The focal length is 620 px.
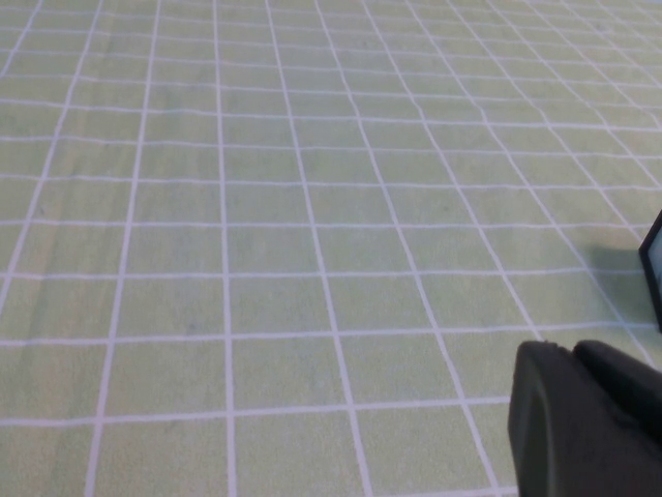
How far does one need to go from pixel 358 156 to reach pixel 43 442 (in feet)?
0.83

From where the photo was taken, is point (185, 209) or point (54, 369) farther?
point (185, 209)

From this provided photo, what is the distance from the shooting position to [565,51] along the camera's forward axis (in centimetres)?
59.8

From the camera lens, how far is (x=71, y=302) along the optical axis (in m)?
0.28

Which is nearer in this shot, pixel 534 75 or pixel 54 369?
pixel 54 369

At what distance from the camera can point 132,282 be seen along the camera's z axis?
29.8 cm

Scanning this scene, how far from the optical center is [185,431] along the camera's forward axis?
9.56 inches

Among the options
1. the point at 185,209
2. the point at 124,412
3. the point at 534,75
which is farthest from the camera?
the point at 534,75

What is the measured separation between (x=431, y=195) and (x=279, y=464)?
0.21 m

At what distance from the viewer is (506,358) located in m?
0.29

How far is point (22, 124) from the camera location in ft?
1.25

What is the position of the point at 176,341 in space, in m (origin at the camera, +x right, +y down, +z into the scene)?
(-0.066, 0.037, 0.275)

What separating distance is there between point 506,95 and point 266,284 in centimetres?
30.1

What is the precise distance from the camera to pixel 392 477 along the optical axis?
239 millimetres

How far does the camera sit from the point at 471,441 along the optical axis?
25.5 centimetres

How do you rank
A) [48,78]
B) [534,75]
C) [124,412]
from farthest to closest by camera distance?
1. [534,75]
2. [48,78]
3. [124,412]

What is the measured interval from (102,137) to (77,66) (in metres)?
0.09

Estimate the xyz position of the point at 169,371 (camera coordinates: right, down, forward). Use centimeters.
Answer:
(-6.6, 4.8, 26.3)

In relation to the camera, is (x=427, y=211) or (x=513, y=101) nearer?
(x=427, y=211)

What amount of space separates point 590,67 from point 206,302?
450mm

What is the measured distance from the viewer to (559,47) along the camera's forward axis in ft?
1.99

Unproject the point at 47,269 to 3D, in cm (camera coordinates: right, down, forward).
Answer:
(-13.2, 0.6, 29.7)

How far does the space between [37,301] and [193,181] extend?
11.6 centimetres
